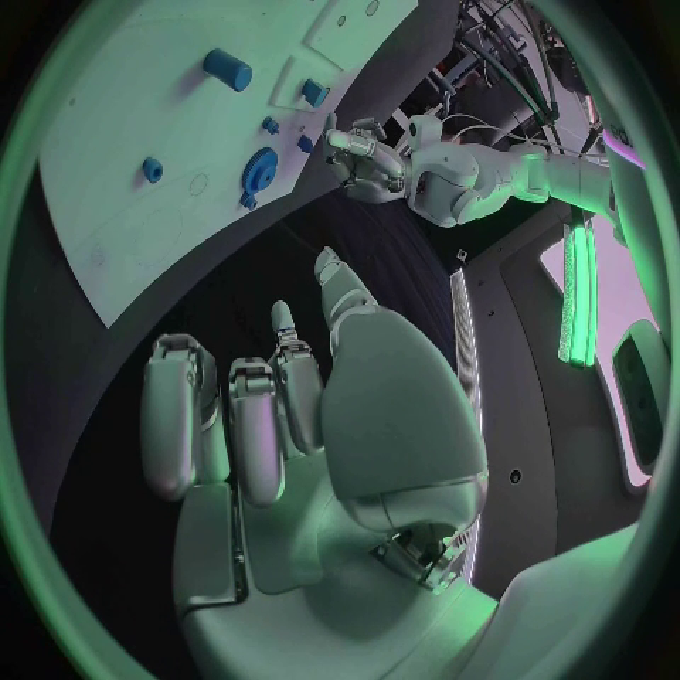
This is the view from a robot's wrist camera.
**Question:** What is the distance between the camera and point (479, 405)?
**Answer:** 136.6cm.

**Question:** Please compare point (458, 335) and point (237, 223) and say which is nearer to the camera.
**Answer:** Point (237, 223).

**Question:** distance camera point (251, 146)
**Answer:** 17.7cm.

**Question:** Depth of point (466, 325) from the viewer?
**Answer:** 198.0cm.

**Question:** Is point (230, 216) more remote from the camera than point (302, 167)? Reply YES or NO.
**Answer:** NO.

